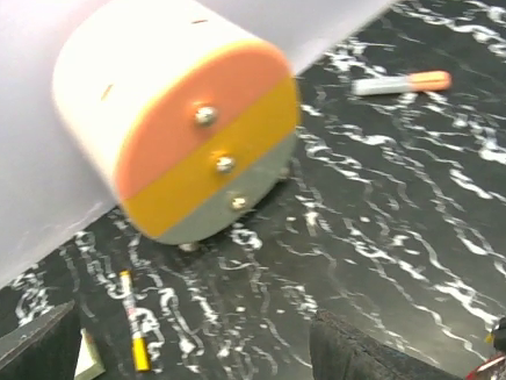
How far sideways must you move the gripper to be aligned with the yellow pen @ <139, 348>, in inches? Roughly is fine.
3 in left

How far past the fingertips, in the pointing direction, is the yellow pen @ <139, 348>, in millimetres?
approximately 199 mm

